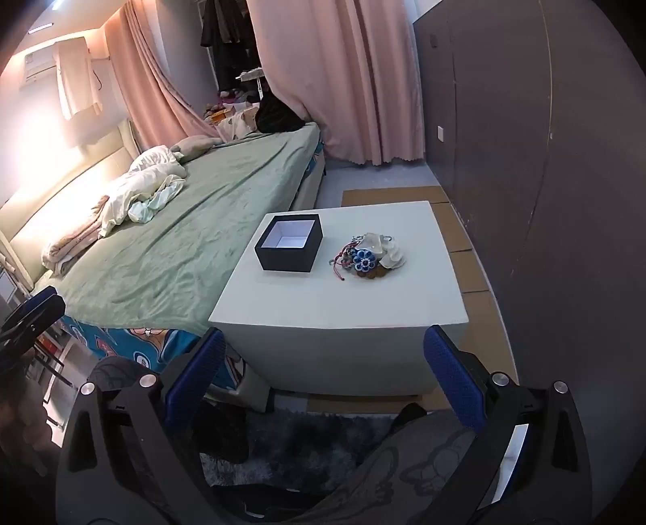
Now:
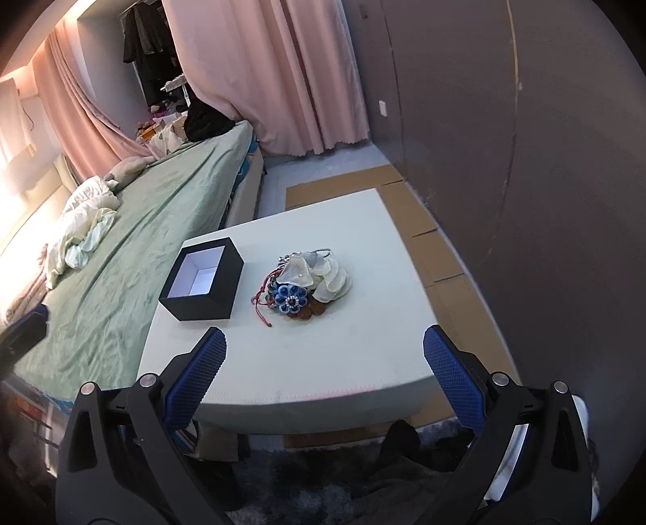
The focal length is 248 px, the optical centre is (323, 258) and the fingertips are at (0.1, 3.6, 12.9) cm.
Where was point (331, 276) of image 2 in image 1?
[394, 251]
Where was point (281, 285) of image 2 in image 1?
[359, 250]
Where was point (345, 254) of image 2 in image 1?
[402, 242]
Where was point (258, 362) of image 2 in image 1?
[331, 303]
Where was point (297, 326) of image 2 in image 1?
[364, 283]
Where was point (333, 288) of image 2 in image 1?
[395, 259]
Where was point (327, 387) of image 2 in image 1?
[383, 322]
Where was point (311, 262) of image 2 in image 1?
[381, 240]
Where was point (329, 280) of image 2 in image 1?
[392, 253]
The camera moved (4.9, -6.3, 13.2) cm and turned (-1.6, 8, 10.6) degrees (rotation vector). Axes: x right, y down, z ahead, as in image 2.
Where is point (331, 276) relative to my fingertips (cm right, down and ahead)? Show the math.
Same point in image 1: (394, 251)
Lens distortion: small
Without the rotation = (394, 251) rotated by (1.6, -8, -10.6) degrees = (355, 235)
Parallax in y = 235 - 276 = -41 px
Pixels from centre = 235 - 258 = -23 px
Depth = (focal length · move down - pixels from centre · move ahead) / parallax = (248 · (-6.3) - (-23) · 13.2) / (-41) = (-1562.4 - (-303.6)) / (-41) = -1258.8 / (-41) = 30.7 cm
Right of the camera = (x - centre x) · depth / focal length = (331 - 323) · 30.7 / 248 = 1.0 cm
Down from the camera = (y - centre y) · depth / focal length = (276 - 258) · 30.7 / 248 = 2.2 cm
Offset = (right, down, depth) - fingertips = (1.0, 2.2, 30.7) - (0.1, 3.6, 12.9) = (0.9, -1.4, 17.8) cm
Between the fingers? no
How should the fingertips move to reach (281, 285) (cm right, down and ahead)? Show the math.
Same point in image 1: (359, 250)
Lens distortion: small
Without the rotation = (359, 250) rotated by (1.6, -8, -10.6) degrees = (322, 240)
Parallax in y = 240 - 285 = -45 px
Pixels from centre = 240 - 258 = -18 px
Depth = (focal length · move down - pixels from centre · move ahead) / parallax = (248 · (-6.3) - (-18) · 13.2) / (-45) = (-1562.4 - (-237.6)) / (-45) = -1324.8 / (-45) = 29.4 cm
Right of the camera = (x - centre x) · depth / focal length = (281 - 323) · 29.4 / 248 = -5.0 cm
Down from the camera = (y - centre y) · depth / focal length = (285 - 258) · 29.4 / 248 = 3.2 cm
Offset = (right, down, depth) - fingertips = (-5.0, 3.2, 29.4) - (0.1, 3.6, 12.9) = (-5.1, -0.4, 16.5) cm
Between the fingers? no
